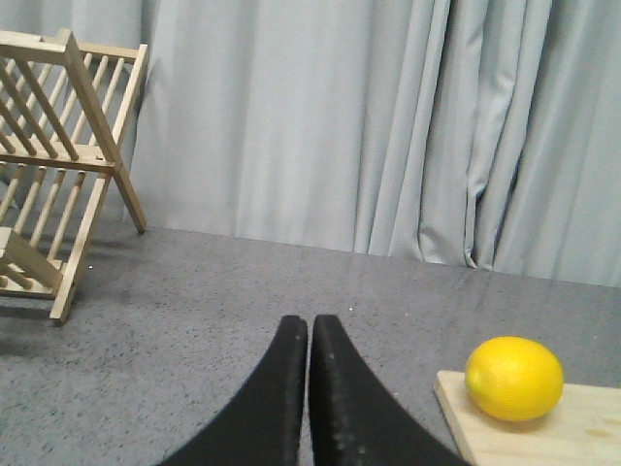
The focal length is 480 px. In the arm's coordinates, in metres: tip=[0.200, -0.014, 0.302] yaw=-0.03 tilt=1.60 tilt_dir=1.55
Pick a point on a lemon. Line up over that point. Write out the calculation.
Lemon: pixel (513, 377)
Spot straight below the gripper: below the image
Gap right in the image ≈ 0.180 m
Gap up in the image ≈ 0.217 m
Image right, in the arm's axes = (cos(yaw), sin(yaw)) = (cos(-0.03), sin(-0.03)) = (1.000, -0.030)
Image up, in the arm's axes = (-sin(yaw), cos(yaw)) = (0.030, 1.000)
Move = gap right × image right + gap up × image up = 0.180 × (1.000, -0.030) + 0.217 × (0.030, 1.000) = (0.187, 0.212) m
Goal = tip + move = (0.200, -0.014) + (0.187, 0.212) = (0.387, 0.198) m
Distance to move = √(0.187² + 0.212²) = 0.283 m
Lined up to begin with (within 0.02 m)? 0.283 ≥ 0.02, so no
